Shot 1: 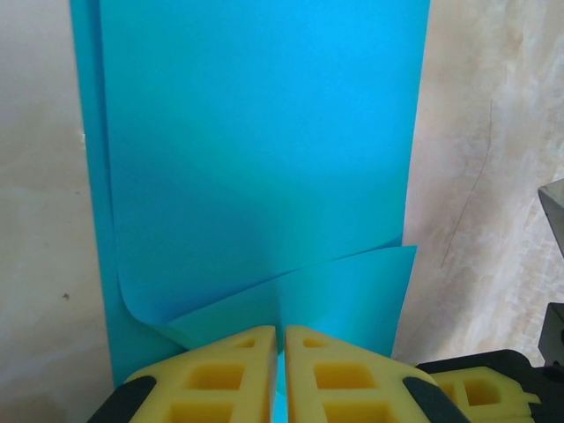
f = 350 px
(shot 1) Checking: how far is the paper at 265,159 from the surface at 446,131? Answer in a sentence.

The paper at 265,159 and the surface at 446,131 sit about 8 cm from each other.

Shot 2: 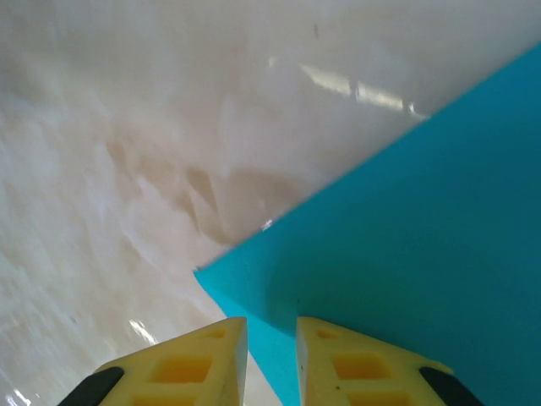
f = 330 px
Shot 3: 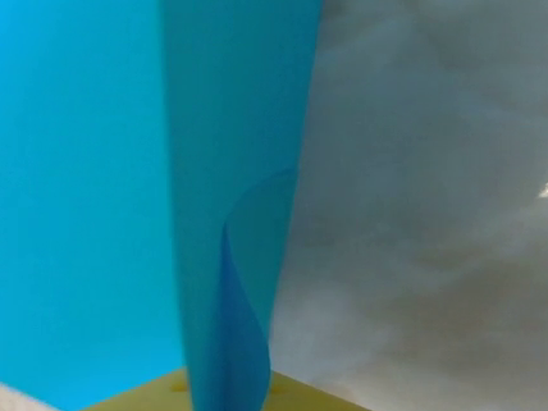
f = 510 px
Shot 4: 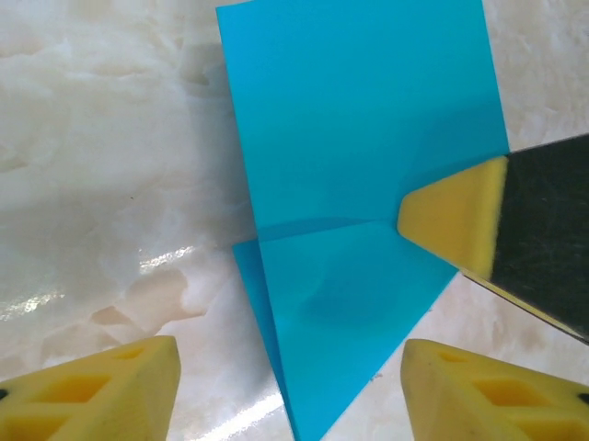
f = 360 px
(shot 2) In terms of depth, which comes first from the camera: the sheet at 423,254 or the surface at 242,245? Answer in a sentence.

When the sheet at 423,254 and the surface at 242,245 are compared by distance to the camera, the closer is the sheet at 423,254.

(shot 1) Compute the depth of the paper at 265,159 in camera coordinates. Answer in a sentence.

The paper at 265,159 has a depth from the camera of 8 cm.

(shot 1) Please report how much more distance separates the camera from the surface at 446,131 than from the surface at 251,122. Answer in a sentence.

Behind the surface at 251,122, at a greater camera distance, sits the surface at 446,131, by 5 cm.

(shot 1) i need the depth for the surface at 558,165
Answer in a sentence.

The distance between the camera and the surface at 558,165 comes out to 23 cm.

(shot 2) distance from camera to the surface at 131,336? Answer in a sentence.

The surface at 131,336 lies at roughly 14 cm from the camera.

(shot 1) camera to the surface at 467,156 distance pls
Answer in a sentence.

From where the picture was taken, the surface at 467,156 is about 14 cm away.

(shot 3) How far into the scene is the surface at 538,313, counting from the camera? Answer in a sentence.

The z-distance from the camera to the surface at 538,313 is 10 cm.

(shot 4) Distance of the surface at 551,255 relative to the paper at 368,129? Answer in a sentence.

Taking depth into account, the paper at 368,129 and the surface at 551,255 are 7 cm apart.

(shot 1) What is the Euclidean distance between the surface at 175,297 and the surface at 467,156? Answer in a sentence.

Measured point to point, the surface at 175,297 and the surface at 467,156 are 13 cm apart.

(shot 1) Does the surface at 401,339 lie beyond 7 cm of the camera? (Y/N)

Y.

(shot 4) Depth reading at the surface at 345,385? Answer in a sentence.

The distance between the lens and the surface at 345,385 is 13 cm.

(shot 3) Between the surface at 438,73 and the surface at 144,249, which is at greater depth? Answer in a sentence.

In terms of distance to the camera, between the surface at 438,73 and the surface at 144,249 the larger belongs to the surface at 144,249.

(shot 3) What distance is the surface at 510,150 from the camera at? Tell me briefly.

The surface at 510,150 sits 10 cm from the camera.

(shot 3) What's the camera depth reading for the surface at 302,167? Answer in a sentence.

From the lens, the surface at 302,167 is about 13 cm away.

